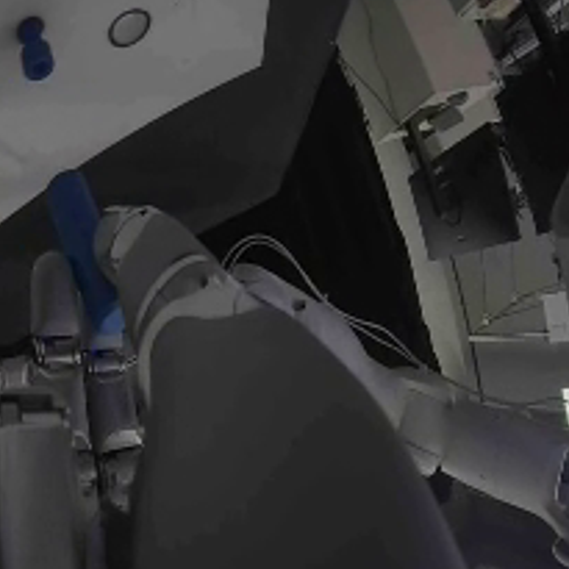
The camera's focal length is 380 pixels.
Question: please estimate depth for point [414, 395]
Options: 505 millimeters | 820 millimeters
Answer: 505 millimeters

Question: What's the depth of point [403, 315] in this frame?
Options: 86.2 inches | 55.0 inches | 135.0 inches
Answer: 55.0 inches

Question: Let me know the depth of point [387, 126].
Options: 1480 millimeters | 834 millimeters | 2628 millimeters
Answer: 1480 millimeters

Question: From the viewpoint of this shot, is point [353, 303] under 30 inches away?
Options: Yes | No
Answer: No

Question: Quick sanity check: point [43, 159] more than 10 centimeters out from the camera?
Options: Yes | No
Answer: Yes

